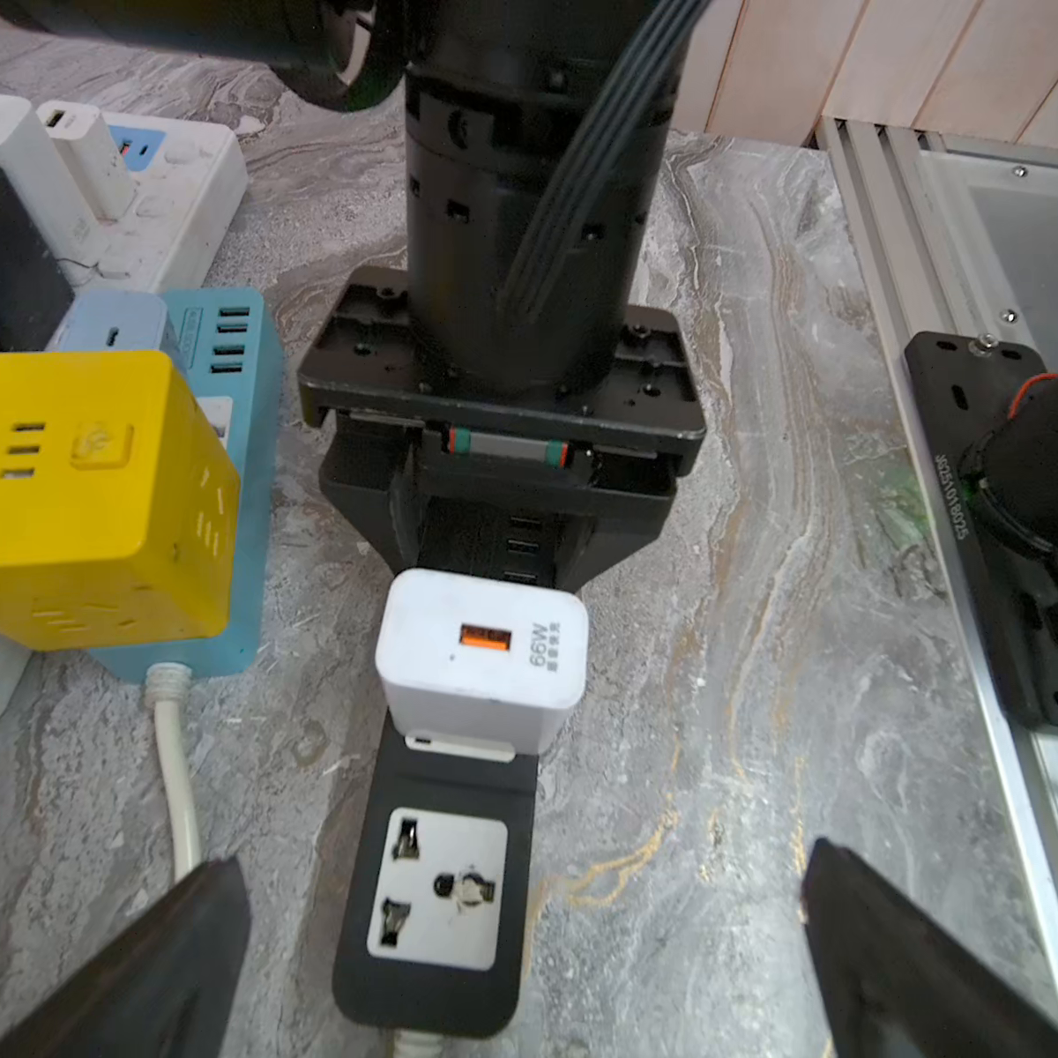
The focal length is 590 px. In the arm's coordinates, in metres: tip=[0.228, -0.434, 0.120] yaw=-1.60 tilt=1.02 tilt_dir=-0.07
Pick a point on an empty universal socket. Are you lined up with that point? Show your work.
Empty universal socket: pixel (435, 888)
Spot straight below the gripper: (508, 898)
Error right in the image ≈ -0.021 m
Error up in the image ≈ 0.002 m
Image right, in the arm's axes = (cos(yaw), sin(yaw)) = (cos(-1.60), sin(-1.60)) = (-0.029, -1.000)
Image up, in the arm's axes = (-sin(yaw), cos(yaw)) = (1.000, -0.029)
Move = error right * image right + error up * image up = -0.021 * (-0.029, -1.000) + 0.002 * (1.000, -0.029) = (0.003, 0.021) m
Goal = tip + move = (0.228, -0.434) + (0.003, 0.021) = (0.231, -0.413) m
Length of the move = sqrt(0.003^2 + 0.021^2) = 0.021 m
Lined up (within 0.02 m)? 0.021 >= 0.02, so no
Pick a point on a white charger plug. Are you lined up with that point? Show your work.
White charger plug: pixel (481, 658)
Spot straight below the gripper: (508, 898)
Error right in the image ≈ -0.008 m
Error up in the image ≈ 0.045 m
Image right, in the arm's axes = (cos(yaw), sin(yaw)) = (cos(-1.60), sin(-1.60)) = (-0.029, -1.000)
Image up, in the arm's axes = (-sin(yaw), cos(yaw)) = (1.000, -0.029)
Move = error right * image right + error up * image up = -0.008 * (-0.029, -1.000) + 0.045 * (1.000, -0.029) = (0.045, 0.007) m
Goal = tip + move = (0.228, -0.434) + (0.045, 0.007) = (0.273, -0.427) m
Length of the move = sqrt(0.045^2 + 0.007^2) = 0.046 m
Lined up (within 0.02 m)? 0.046 >= 0.02, so no
